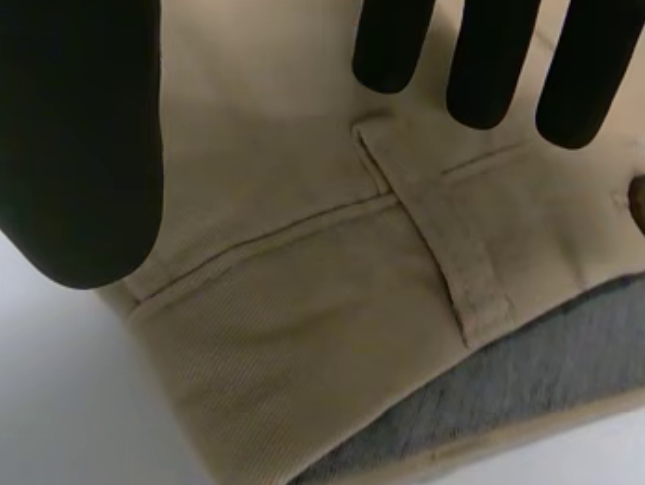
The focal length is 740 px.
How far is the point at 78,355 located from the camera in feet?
0.537

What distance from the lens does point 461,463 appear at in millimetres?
175

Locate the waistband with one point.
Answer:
(302, 266)

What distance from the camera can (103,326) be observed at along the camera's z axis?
0.167 metres

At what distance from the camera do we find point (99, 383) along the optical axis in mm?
162

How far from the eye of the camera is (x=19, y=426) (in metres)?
0.156

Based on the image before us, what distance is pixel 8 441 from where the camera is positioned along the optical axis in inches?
6.07

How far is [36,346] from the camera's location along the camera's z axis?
6.39 inches
